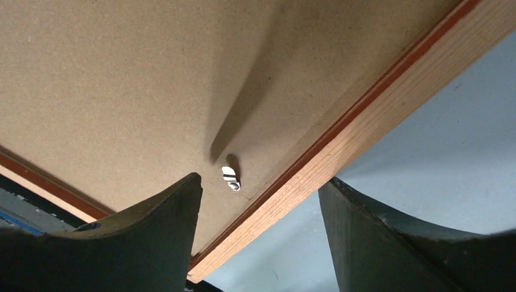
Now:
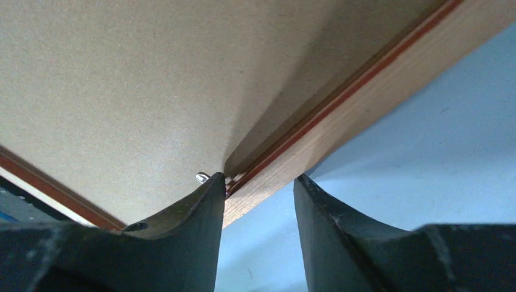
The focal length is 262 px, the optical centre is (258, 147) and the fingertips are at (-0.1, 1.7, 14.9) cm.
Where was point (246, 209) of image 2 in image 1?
[281, 214]
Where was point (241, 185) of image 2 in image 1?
[276, 190]
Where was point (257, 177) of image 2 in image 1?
[292, 181]
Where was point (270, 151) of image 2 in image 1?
[301, 154]
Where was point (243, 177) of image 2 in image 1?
[276, 181]
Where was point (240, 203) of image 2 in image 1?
[275, 208]
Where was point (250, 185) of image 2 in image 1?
[284, 189]
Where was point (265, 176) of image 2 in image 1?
[300, 179]
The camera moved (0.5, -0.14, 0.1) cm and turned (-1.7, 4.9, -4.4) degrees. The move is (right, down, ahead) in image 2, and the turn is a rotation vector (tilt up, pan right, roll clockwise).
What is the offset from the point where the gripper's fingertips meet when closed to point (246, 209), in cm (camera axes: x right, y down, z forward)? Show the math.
Same point in image 1: (281, 214)
Lens distortion: small
Without the rotation = (281, 214) rotated by (1.7, -4.9, 4.4) degrees = (254, 206)
Parallax in x = 254 − 246 = 8 px, too small to triangulate
Depth ≈ 15.8 cm
Right of the camera = (x − centre x) × depth ÷ focal length = (246 − 258) × 15.8 ÷ 262 = -0.7 cm
Down from the camera = (y − centre y) × depth ÷ focal length = (209 − 147) × 15.8 ÷ 262 = 3.7 cm
Offset = (right, down, depth) − fingertips = (-0.7, 3.7, 15.8) − (-0.1, 1.7, 14.9) = (-0.6, 2.0, 0.9) cm
If I closed now, would that point be between the fingertips? no
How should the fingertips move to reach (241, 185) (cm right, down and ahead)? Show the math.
Same point in image 1: (276, 190)
Lens distortion: small, but there's too little parallax to triangulate reliably
Depth ≈ 14.8 cm
Right of the camera = (x − centre x) × depth ÷ focal length = (241 − 258) × 14.8 ÷ 262 = -1.0 cm
Down from the camera = (y − centre y) × depth ÷ focal length = (185 − 147) × 14.8 ÷ 262 = 2.1 cm
Offset = (right, down, depth) − fingertips = (-1.0, 2.1, 14.8) − (-0.1, 1.7, 14.9) = (-0.9, 0.4, -0.1) cm
If I closed now, would that point be between the fingertips? yes
